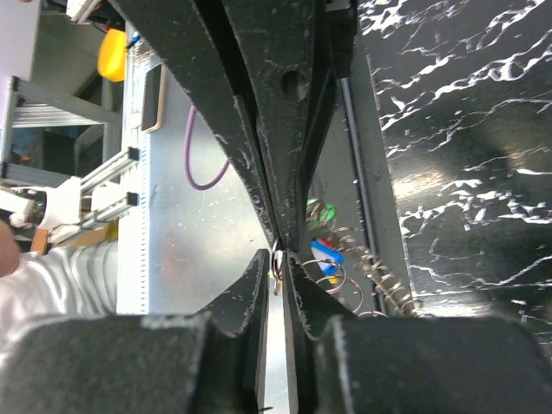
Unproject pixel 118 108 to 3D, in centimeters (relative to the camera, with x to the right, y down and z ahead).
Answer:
(-115.3, -71.8, 249.0)

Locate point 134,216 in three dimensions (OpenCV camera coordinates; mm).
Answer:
(-309, 21, 741)

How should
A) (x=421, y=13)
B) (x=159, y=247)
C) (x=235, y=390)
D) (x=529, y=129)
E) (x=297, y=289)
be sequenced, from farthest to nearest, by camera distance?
(x=159, y=247)
(x=421, y=13)
(x=529, y=129)
(x=297, y=289)
(x=235, y=390)

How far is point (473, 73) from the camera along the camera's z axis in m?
0.347

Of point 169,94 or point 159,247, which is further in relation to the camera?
point 169,94

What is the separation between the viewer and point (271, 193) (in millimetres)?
133

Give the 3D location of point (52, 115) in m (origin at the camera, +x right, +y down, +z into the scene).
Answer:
(-1.424, -0.581, 2.162)

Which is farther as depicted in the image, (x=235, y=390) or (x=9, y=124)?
(x=9, y=124)

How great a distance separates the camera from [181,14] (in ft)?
0.274

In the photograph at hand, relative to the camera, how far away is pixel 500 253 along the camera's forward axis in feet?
1.012

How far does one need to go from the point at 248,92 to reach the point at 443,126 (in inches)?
12.38

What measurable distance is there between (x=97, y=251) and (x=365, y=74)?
84.5 cm

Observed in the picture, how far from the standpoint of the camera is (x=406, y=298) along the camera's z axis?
35.7cm

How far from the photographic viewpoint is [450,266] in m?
0.334

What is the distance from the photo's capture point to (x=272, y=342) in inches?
3.40

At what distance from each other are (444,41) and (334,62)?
0.311 m

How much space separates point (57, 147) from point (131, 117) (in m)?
2.150

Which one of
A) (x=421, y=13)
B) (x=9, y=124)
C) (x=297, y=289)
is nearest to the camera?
(x=297, y=289)

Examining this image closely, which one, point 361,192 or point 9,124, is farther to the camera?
point 9,124

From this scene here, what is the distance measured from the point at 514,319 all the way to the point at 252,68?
12.82 inches

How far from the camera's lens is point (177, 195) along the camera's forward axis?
2.131ft

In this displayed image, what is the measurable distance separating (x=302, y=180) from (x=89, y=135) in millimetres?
2837

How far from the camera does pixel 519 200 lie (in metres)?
0.305
